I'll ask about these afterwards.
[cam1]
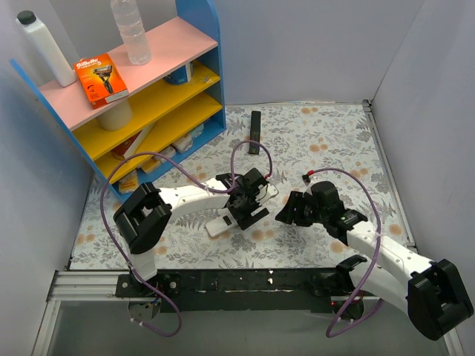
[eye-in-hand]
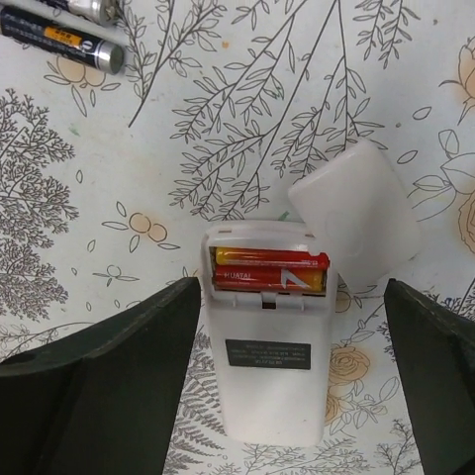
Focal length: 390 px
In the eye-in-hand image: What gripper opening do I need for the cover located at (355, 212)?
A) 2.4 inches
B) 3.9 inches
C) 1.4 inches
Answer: C) 1.4 inches
